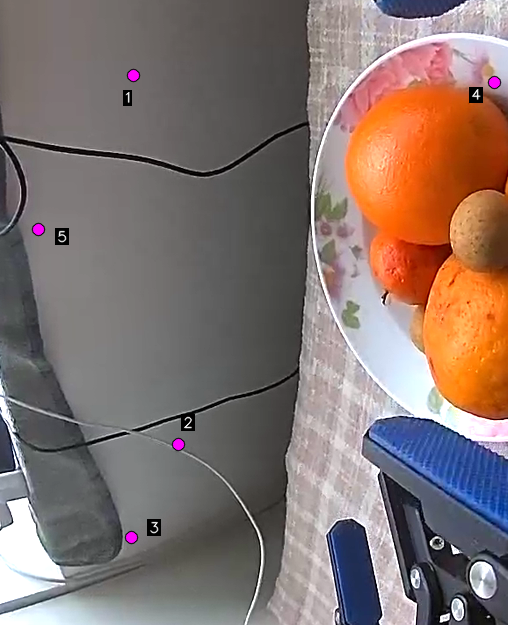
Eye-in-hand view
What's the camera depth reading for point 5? roughly 37.2 centimetres
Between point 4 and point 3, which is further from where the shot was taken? point 3
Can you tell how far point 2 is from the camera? roughly 53.4 centimetres
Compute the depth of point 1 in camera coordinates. roughly 36.1 centimetres
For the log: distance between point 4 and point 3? roughly 57.8 centimetres
